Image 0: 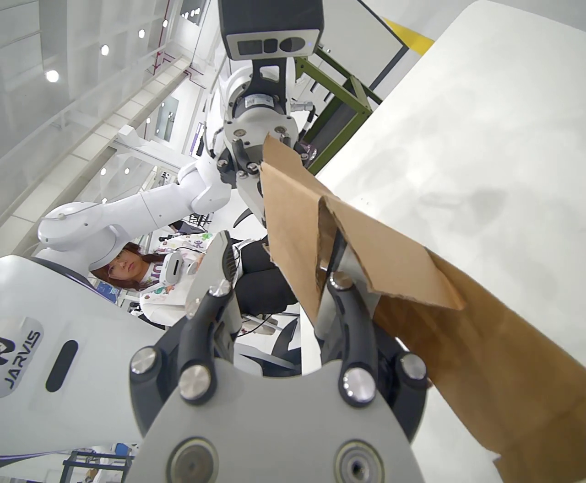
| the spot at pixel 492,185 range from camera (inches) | 9.4 |
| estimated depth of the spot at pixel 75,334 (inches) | 11.9 |
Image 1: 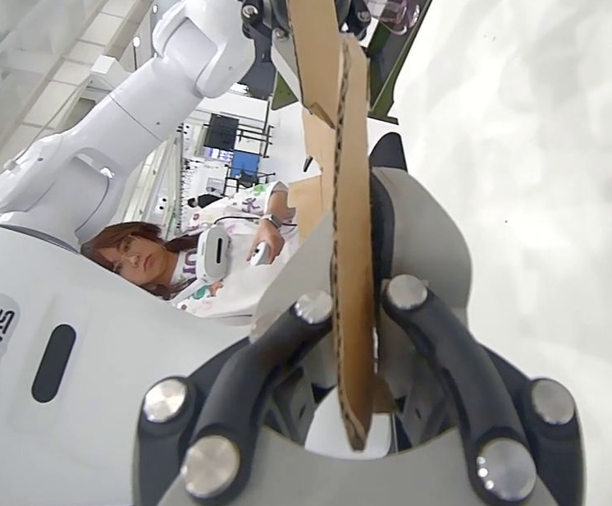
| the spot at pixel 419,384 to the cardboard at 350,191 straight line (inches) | 1.8 |
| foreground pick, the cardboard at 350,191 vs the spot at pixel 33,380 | cardboard at 350,191 |
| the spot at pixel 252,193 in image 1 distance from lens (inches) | 46.8 |
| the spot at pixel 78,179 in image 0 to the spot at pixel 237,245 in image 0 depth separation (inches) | 110.8 |
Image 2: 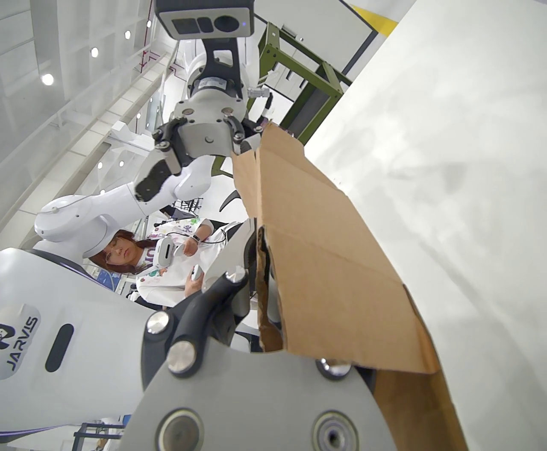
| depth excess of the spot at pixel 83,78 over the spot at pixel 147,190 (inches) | 146.3 |
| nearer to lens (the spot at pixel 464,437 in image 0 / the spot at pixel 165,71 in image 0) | spot at pixel 464,437 in image 0 |
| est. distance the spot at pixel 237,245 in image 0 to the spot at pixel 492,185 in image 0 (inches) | 38.6 |
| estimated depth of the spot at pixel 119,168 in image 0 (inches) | 183.0 |
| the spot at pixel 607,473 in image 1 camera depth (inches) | 9.5 |
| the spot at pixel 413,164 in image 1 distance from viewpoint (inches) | 23.0 |
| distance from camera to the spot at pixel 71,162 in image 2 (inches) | 152.4 |
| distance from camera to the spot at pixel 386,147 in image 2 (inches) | 12.8 |
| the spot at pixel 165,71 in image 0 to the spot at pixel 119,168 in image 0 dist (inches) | 112.2 |
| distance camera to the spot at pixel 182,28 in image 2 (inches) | 5.5 |
